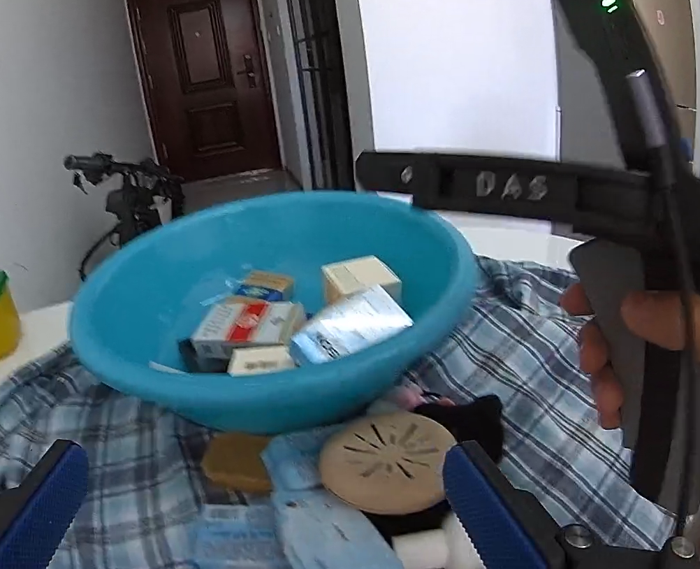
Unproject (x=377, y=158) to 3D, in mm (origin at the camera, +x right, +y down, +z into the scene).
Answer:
(13, -54, 179)

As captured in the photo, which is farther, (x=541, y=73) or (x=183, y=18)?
(x=183, y=18)

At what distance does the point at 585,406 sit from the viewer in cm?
31.7

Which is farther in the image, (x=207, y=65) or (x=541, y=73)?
(x=207, y=65)

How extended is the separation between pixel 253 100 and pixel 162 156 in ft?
3.449

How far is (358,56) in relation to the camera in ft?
5.063

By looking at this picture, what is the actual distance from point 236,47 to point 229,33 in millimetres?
161

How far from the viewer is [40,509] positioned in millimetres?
64

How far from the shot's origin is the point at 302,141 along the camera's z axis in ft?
10.898

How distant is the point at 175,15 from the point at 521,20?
10.569ft

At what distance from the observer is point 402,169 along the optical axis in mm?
169

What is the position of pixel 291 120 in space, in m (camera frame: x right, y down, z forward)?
(-0.448, -1.396, 3.445)

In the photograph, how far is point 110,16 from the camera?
95.29 inches

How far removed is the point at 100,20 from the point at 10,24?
5.169 feet

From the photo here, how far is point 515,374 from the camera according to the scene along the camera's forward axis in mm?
350

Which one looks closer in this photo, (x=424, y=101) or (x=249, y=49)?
(x=424, y=101)

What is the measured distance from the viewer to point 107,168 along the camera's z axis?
0.899m

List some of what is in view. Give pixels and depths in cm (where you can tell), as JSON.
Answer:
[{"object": "round tan vented disc", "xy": [382, 459], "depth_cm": 22.9}, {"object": "basin", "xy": [267, 302]}, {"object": "white bottle", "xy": [434, 550], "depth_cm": 19.8}]
